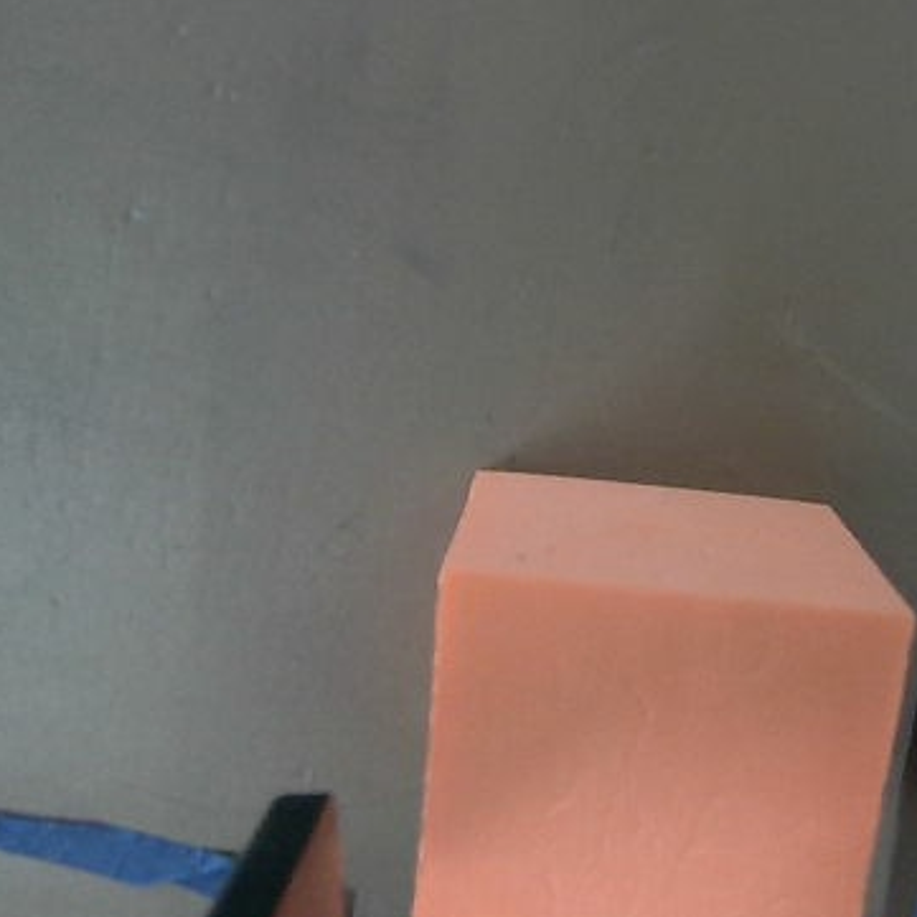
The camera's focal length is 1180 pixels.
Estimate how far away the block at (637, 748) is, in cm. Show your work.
Physical size: about 5.9 cm
Edges: (430, 731), (891, 770)
Size in the image = sqrt((891 - 430)^2 + (770 - 731)^2) = 463 px
Distance = focal length * physical size / size in the image = 1180 * 5.9 / 463 = 15.0 cm
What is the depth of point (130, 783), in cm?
21.4
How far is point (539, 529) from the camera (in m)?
0.17
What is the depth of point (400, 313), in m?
0.20
